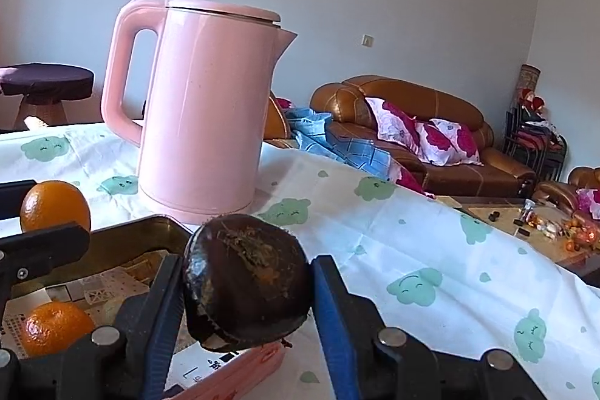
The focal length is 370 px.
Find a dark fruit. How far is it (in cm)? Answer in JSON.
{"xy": [246, 290], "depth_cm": 10.0}
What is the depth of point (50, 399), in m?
0.061
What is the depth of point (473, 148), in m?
2.702
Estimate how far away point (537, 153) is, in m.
2.906
